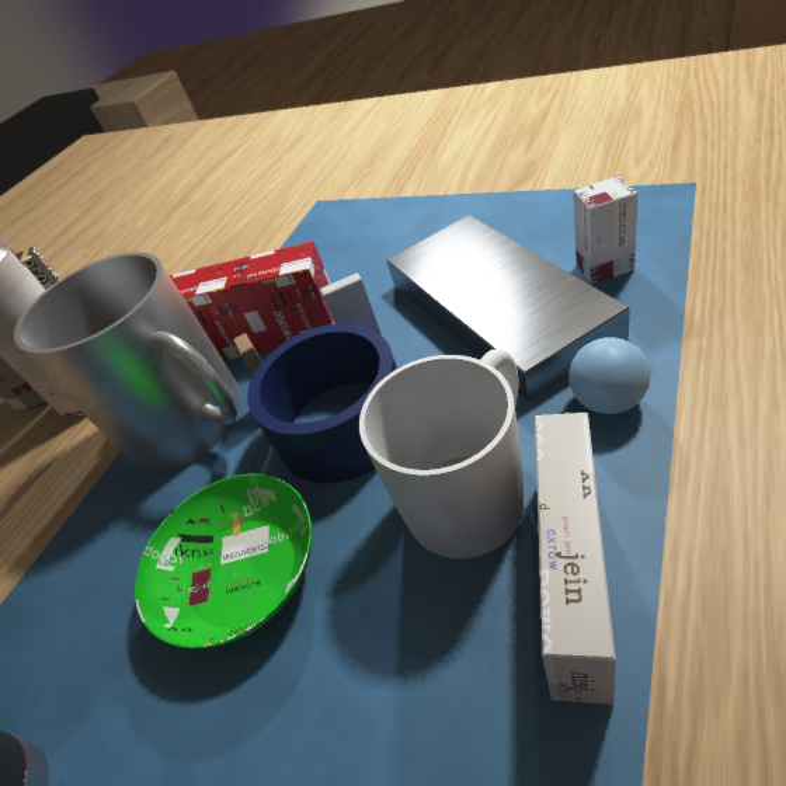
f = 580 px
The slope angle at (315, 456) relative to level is 90 degrees.
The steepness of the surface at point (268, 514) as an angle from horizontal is 39 degrees.
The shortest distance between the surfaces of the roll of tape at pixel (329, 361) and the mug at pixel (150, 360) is 9 millimetres.
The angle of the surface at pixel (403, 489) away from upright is 1 degree.
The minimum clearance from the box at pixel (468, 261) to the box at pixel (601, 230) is 22 millimetres.
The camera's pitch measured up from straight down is 46 degrees.
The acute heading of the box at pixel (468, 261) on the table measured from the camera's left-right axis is 60 degrees.
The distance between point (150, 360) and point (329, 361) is 112 millimetres.
